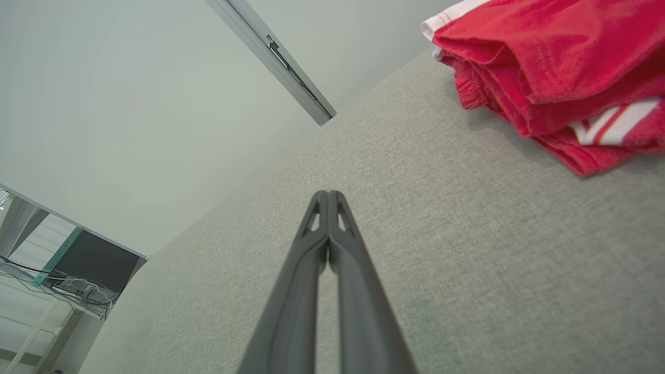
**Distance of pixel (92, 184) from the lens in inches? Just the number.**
32.8

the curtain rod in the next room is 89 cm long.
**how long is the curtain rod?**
the curtain rod is 89 cm long.

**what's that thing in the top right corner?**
folded red and white clothing

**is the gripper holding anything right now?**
no, nothing

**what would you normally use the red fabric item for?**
it's normally worn as clothing.

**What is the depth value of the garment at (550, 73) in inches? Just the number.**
4.9

